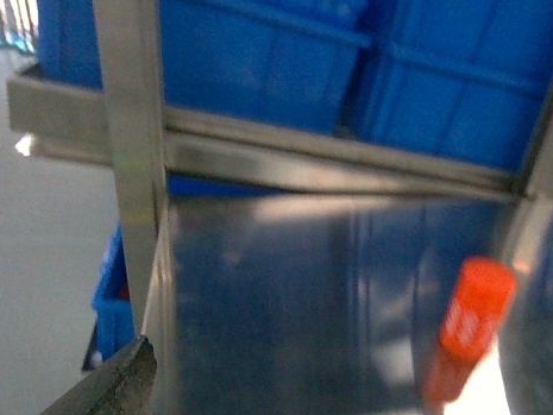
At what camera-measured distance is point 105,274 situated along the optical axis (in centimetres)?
98.1

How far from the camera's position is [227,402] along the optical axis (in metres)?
0.371

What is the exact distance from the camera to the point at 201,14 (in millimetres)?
717

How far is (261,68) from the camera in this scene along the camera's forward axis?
2.496 ft

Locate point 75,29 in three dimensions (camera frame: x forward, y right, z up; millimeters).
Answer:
(691, -268, 238)

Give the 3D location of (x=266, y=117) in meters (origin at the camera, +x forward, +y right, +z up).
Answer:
(0.799, -0.015, 0.146)

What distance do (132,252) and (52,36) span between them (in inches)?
12.36

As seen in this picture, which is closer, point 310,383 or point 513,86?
point 310,383

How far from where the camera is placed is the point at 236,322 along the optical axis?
1.497 feet

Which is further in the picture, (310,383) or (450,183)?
(450,183)

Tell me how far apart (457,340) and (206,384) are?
22.8 centimetres

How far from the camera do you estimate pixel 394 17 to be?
71.0 centimetres

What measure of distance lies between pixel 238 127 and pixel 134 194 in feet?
0.571

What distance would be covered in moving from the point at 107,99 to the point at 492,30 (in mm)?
553

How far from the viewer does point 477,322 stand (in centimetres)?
40.5

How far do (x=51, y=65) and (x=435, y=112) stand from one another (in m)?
0.571

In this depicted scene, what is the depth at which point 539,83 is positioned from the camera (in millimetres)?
751

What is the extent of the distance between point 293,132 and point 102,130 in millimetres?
265

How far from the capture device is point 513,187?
2.588 feet

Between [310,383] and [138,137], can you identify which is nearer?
[310,383]

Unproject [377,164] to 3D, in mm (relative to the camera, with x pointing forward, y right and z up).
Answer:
(765, 161, 68)
